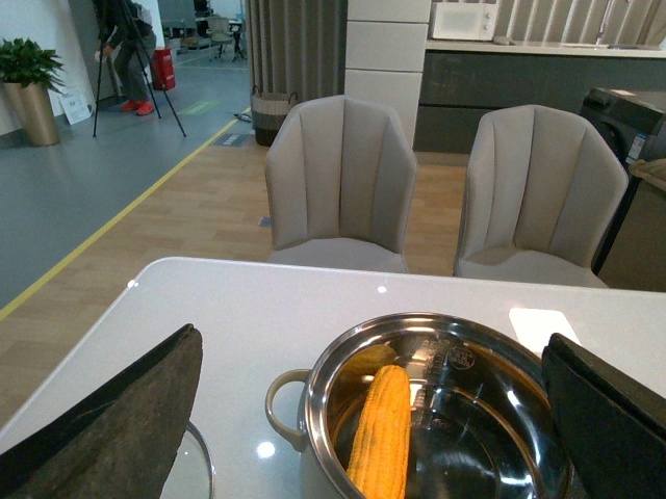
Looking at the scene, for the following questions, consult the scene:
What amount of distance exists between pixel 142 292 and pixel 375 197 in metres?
0.873

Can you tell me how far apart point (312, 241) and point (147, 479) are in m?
1.405

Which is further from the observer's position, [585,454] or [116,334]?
[116,334]

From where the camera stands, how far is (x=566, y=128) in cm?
128.5

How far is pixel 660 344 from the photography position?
2.120 feet

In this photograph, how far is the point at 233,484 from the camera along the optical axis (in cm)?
43.7

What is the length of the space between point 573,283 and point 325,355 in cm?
114.9

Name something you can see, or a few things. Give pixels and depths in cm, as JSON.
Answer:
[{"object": "pot", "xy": [312, 472], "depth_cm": 32.9}]

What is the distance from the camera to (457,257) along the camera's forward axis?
1380 millimetres

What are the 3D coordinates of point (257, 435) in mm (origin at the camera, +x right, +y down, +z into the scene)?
(-88, 212, 488)

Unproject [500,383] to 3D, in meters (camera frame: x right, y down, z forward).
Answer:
(0.172, 0.131, 0.424)

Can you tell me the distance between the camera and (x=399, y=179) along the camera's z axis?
130.2cm

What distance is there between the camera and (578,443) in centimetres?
8.7

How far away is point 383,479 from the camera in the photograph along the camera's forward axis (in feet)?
1.053

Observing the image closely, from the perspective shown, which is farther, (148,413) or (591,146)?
(591,146)

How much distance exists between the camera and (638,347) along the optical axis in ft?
2.097

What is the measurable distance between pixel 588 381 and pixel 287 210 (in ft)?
4.410

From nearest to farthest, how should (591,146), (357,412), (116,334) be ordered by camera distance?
1. (357,412)
2. (116,334)
3. (591,146)
